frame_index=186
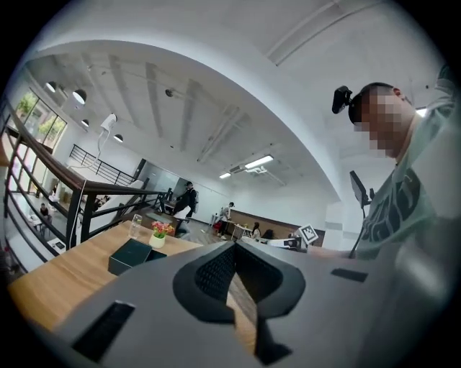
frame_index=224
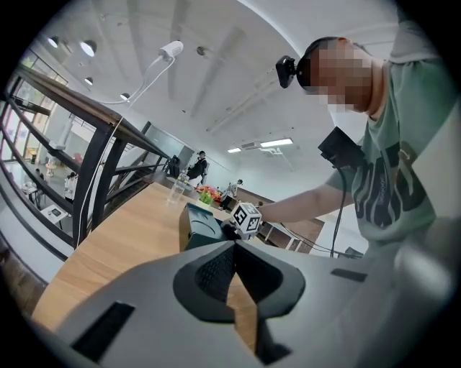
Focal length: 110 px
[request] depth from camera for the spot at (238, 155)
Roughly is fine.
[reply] Depth: 6.6 metres.
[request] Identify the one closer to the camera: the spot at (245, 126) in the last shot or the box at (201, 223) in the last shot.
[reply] Looks like the box at (201, 223) in the last shot.
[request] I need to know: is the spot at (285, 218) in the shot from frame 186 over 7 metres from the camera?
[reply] nope
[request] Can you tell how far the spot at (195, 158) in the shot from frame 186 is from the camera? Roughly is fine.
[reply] 6.2 metres, roughly.
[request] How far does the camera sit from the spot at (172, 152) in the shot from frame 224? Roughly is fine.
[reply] Its depth is about 6.1 metres.
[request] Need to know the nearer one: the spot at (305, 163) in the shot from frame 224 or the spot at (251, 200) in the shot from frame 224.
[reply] I'd say the spot at (305, 163) in the shot from frame 224.
